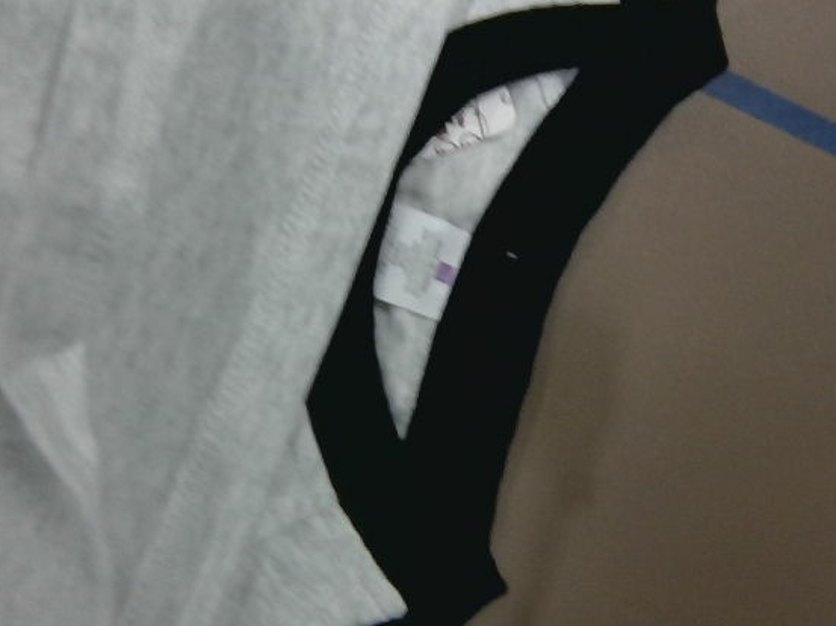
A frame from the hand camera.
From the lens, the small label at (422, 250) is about nineteen centimetres away.
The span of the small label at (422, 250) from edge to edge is two centimetres.
